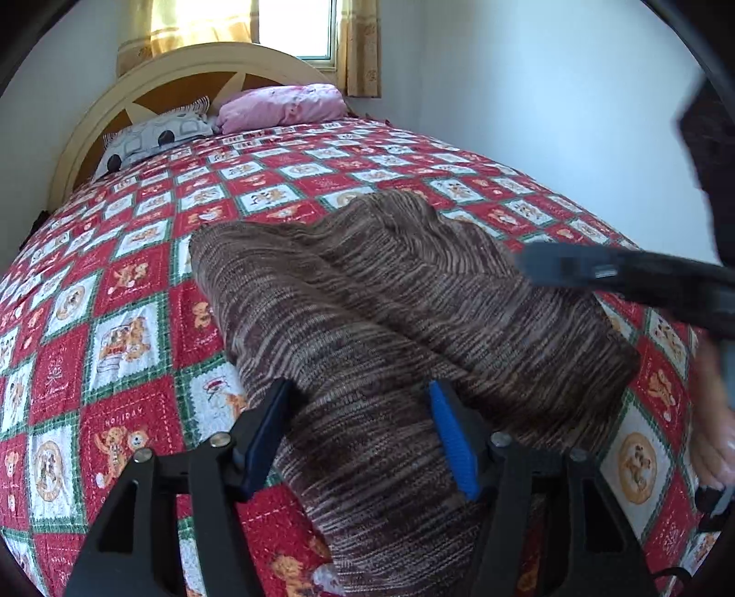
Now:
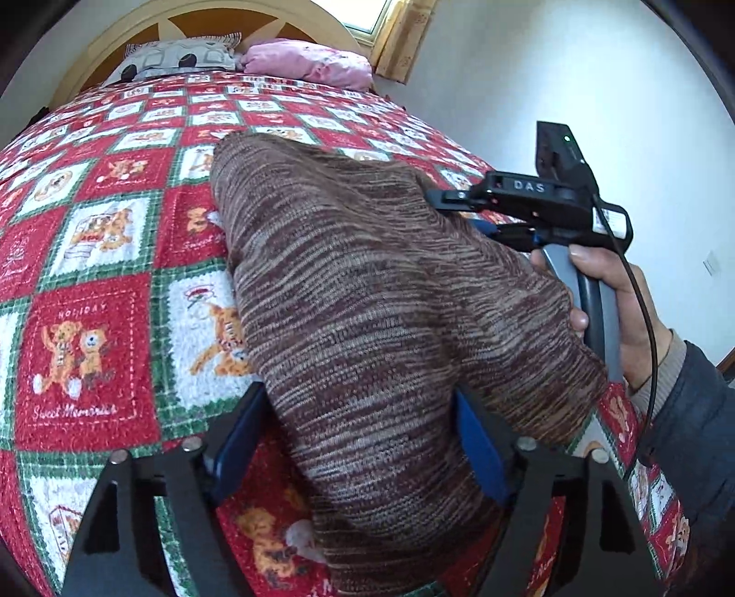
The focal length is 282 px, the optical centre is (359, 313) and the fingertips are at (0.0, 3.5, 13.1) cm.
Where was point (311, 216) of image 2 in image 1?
[268, 313]
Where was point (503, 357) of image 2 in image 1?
[499, 386]
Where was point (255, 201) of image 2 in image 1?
[224, 308]
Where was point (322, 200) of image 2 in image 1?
[275, 291]
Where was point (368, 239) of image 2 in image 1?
[321, 321]
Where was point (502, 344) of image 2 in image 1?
[495, 375]
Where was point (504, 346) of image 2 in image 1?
[497, 377]
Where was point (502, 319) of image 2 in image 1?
[490, 352]
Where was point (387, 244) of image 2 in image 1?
[351, 311]
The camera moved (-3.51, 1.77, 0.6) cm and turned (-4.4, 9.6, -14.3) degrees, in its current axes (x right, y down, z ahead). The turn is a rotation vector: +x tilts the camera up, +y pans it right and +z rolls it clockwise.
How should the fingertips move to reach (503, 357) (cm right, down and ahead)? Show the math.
Match in image 1: (499, 386)
Lens distortion: large, but it mostly cancels out here
Corrected for the turn = (499, 386) rotated by (4.4, -9.6, 14.3) degrees = (425, 384)
Shift in x = 425 - 503 = -78 px
Pixels from centre = 425 - 359 = 66 px
Depth = (focal length * move right - pixels from centre * move ahead) / shift = (282 * (-3.51) - 66 * 0.6) / (-78) = (-989.82 - 39.6) / (-78) = -1029.42 / (-78) = 13.2 cm
Right of the camera ~ 7.5 cm
Down from the camera ~ 2.3 cm
From the fingertips = (right, down, depth) - fingertips = (7.5, 2.3, 13.2) - (0.0, 3.5, 13.1) = (7.5, -1.2, 0.1) cm
Between the fingers? no
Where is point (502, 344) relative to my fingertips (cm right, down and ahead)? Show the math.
Match in image 1: (495, 375)
Lens distortion: large, but it mostly cancels out here
Corrected for the turn = (495, 375) rotated by (4.4, -9.6, 14.3) degrees = (424, 373)
Shift in x = 424 - 502 = -78 px
Pixels from centre = 424 - 359 = 65 px
Depth = (focal length * move right - pixels from centre * move ahead) / shift = (282 * (-3.51) - 65 * 0.6) / (-78) = (-989.82 - 39) / (-78) = -1028.82 / (-78) = 13.2 cm
Right of the camera ~ 7.4 cm
Down from the camera ~ 1.6 cm
From the fingertips = (right, down, depth) - fingertips = (7.4, 1.6, 13.2) - (0.0, 3.5, 13.1) = (7.4, -1.9, 0.1) cm
Between the fingers? no
